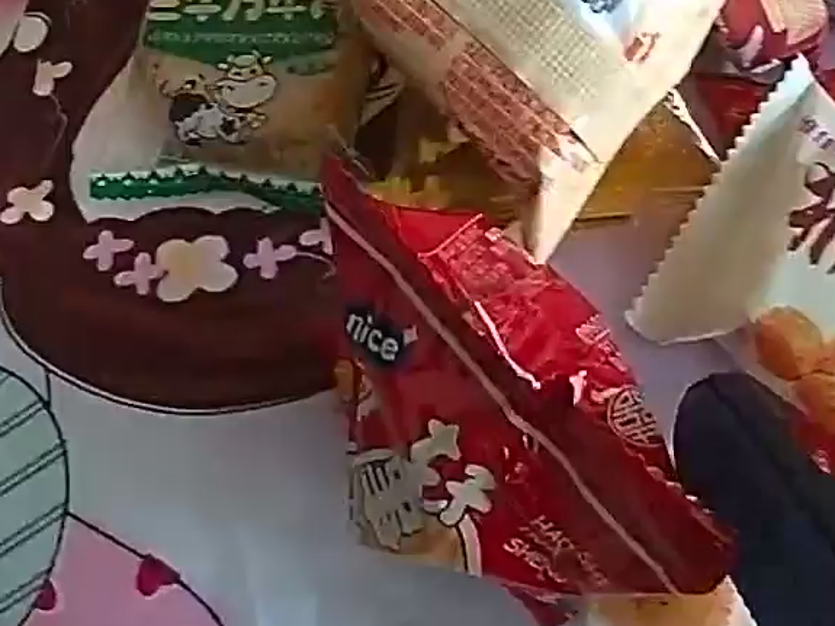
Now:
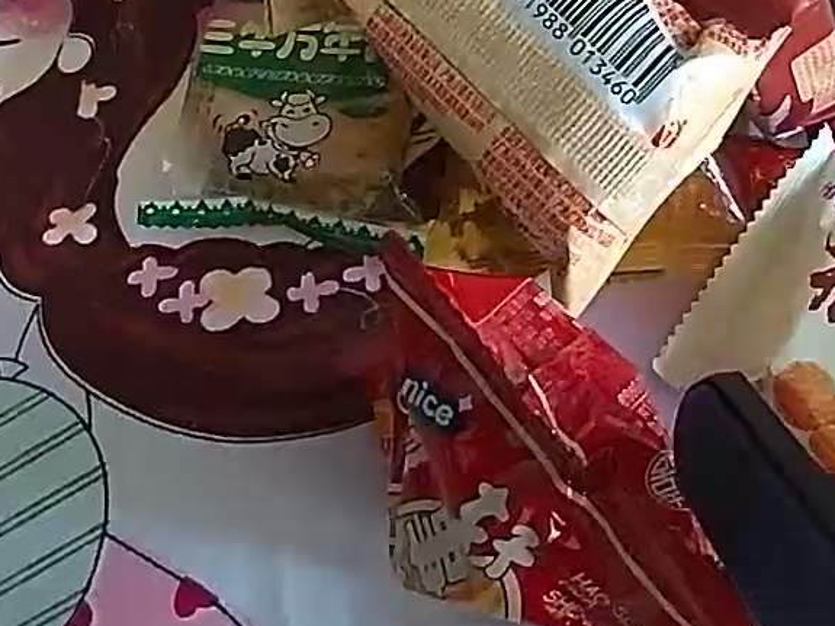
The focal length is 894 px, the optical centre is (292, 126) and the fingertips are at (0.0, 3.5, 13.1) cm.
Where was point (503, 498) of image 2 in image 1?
[453, 434]
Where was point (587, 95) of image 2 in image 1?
[555, 4]
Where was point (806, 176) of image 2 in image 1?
[782, 111]
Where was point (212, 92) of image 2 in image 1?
[158, 59]
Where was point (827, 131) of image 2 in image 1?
[803, 62]
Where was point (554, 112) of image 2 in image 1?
[520, 23]
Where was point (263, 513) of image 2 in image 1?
[223, 485]
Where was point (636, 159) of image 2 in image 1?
[609, 71]
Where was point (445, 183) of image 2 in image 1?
[402, 138]
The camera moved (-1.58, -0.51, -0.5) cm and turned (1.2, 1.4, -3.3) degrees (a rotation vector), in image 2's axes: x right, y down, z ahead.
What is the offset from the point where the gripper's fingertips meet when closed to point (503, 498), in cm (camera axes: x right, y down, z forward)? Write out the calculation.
Same point in image 1: (453, 434)
Lens distortion: too large to triangulate
Depth ≈ 12.0 cm
Right of the camera ≈ 3.1 cm
Down from the camera ≈ 5.4 cm
Offset = (right, down, depth) - fingertips = (3.1, 5.4, 12.0) - (0.0, 3.5, 13.1) = (3.1, 1.9, -1.1) cm
Would the fingertips close on that exact spot? maybe
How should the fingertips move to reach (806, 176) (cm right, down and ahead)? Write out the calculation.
Same point in image 1: (782, 111)
Lens distortion: too large to triangulate
Depth ≈ 17.4 cm
Right of the camera ≈ 11.4 cm
Down from the camera ≈ 1.1 cm
Offset = (right, down, depth) - fingertips = (11.4, 1.1, 17.4) - (0.0, 3.5, 13.1) = (11.4, -2.4, 4.3) cm
Would the fingertips close on that exact spot? no
